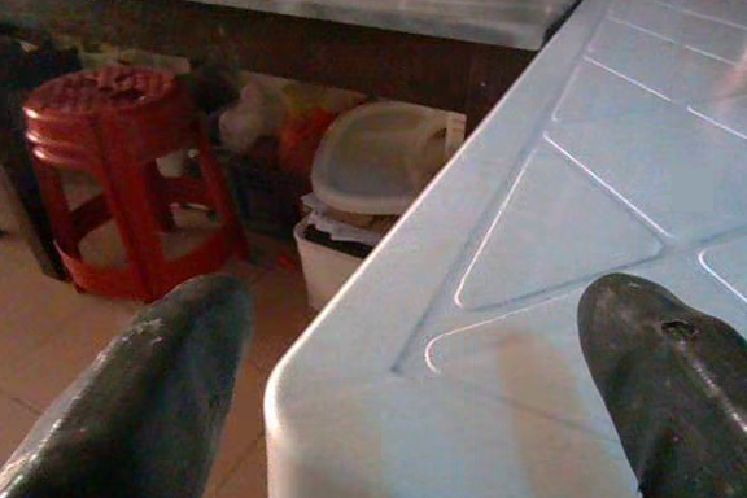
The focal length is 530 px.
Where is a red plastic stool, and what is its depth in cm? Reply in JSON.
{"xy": [103, 123], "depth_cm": 85.8}
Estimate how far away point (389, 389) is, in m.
0.125
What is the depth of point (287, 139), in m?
1.114
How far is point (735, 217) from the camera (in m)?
0.205
